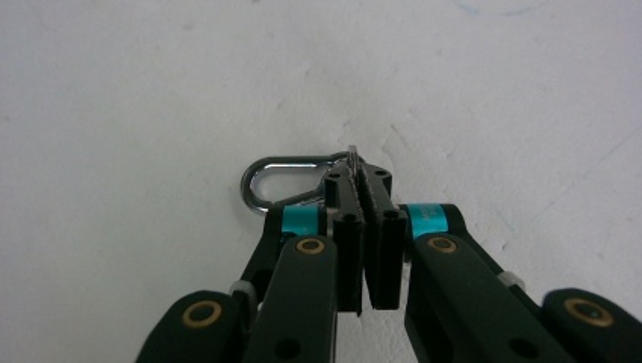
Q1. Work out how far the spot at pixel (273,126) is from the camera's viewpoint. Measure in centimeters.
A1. 13.9cm.

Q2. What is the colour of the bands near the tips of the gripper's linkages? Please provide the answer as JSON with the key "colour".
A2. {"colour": "teal"}

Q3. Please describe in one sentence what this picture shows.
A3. The picture shows the two jaws of a black gripper closed around a silver metal loop resembling a carabiner, against a plain whitish surface.

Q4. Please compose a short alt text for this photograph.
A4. A black robotic gripper holds a shiny metal clip above a pale surface.

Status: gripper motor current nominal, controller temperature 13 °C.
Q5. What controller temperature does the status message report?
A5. The status message reports a controller temperature of 13 °C.

